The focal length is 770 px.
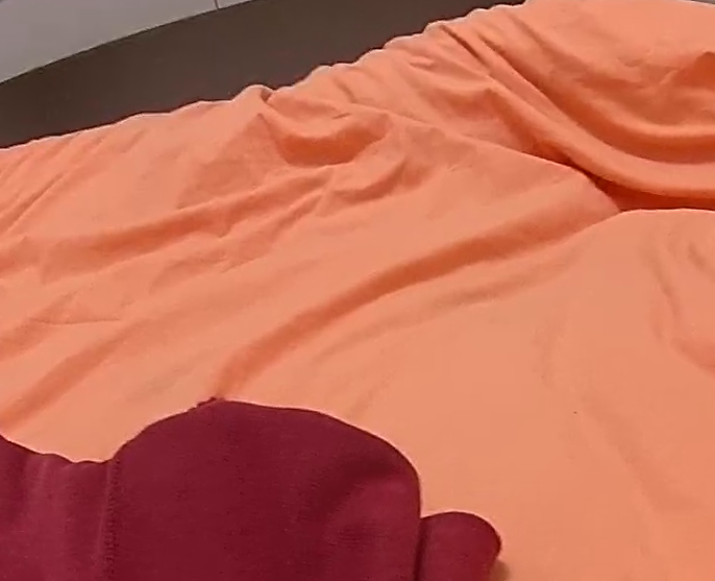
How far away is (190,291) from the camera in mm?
552

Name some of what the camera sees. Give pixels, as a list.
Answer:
- garment (113,574)

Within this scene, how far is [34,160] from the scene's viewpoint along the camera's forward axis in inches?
39.70

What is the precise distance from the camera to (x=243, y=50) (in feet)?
5.74

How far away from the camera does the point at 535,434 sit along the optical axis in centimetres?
30.6

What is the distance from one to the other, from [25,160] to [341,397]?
836 millimetres

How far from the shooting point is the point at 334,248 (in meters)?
0.56

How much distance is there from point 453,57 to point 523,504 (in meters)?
0.53

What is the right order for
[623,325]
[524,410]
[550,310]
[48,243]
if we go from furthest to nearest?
[48,243]
[550,310]
[623,325]
[524,410]

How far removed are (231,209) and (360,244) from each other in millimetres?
172

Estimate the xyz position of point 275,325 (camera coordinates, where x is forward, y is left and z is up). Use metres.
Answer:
(0.455, 0.048, -0.020)

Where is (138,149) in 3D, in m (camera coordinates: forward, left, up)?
(0.848, 0.249, 0.165)

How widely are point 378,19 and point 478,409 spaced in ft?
5.00

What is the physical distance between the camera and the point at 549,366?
0.36m

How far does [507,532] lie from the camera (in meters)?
0.25

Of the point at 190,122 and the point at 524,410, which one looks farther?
the point at 190,122

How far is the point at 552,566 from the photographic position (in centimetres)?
23.1

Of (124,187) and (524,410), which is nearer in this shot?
(524,410)
